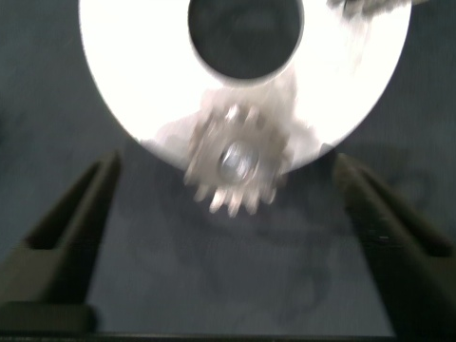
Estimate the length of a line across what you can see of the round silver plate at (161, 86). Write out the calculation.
Physical size ≈ 13.0 cm
Opposite edges: (96, 84), (386, 84)
Apparent size = 386 - 96 = 290 px
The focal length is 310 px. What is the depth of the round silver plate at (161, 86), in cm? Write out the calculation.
Depth = focal length * physical size / apparent size = 310 * 13.0 / 290 = 13.9 cm
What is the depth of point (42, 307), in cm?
6.2
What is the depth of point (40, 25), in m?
0.137
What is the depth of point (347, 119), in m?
0.142
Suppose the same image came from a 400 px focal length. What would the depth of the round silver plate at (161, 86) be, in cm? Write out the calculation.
Depth = focal length * physical size / apparent size = 400 * 13.0 / 290 = 17.9 cm
